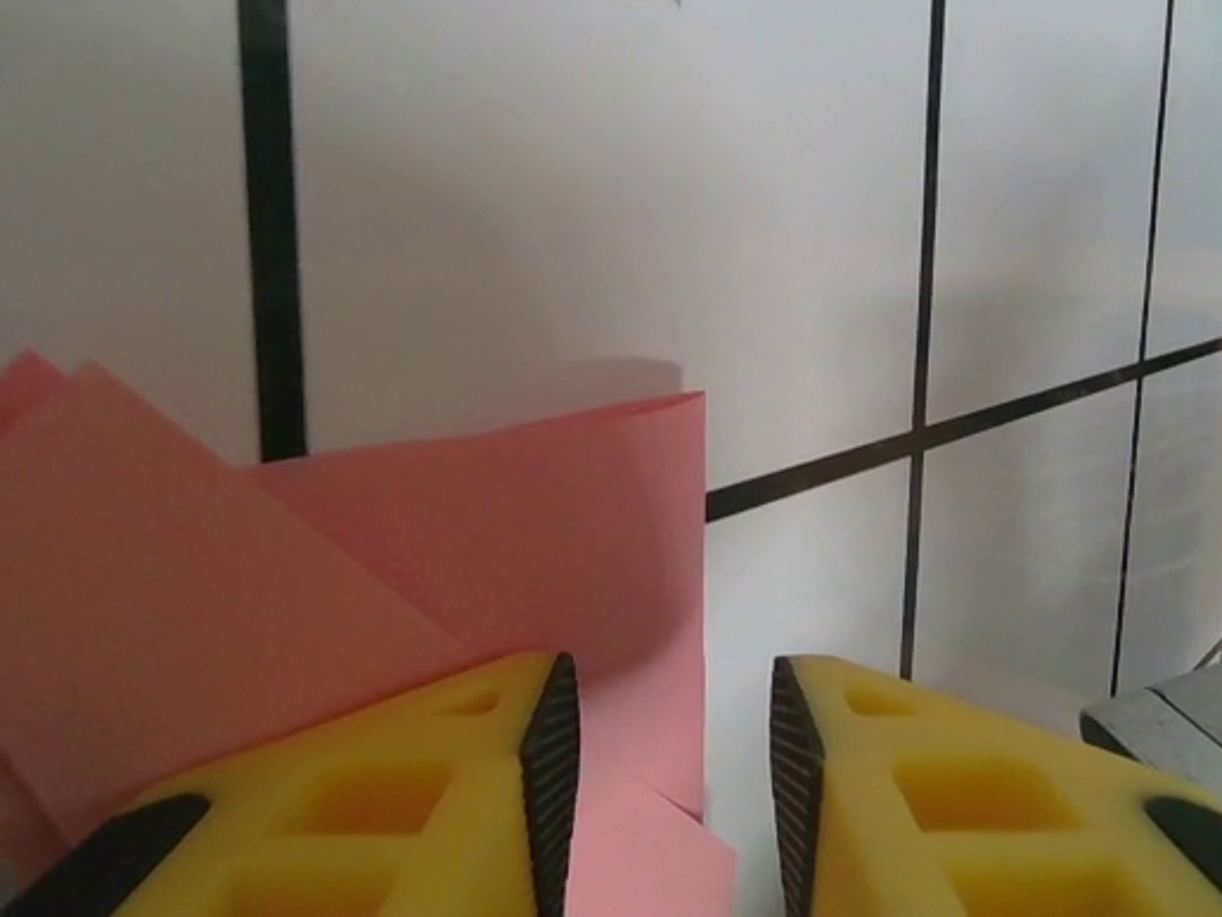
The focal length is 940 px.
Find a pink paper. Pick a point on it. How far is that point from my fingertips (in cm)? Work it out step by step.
Where the fingertips would meet: at (672, 695), depth: about 9.4 cm
Pink paper: at (133, 619), depth: about 6.5 cm
Forward = object depth - fingertip depth = 6.5 - 9.4 = -2.9 cm
Right of the fingertips: about -3.8 cm
Down from the fingertips: about -1.6 cm
Straight-line distance = sqrt(forward^2 + right^2 + down^2) = sqrt((-2.9)^2 + (-3.8)^2 + (-1.6)^2) = 5.0 cm
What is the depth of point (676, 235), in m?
0.105
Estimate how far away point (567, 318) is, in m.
0.095
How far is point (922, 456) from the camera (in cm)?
14.9
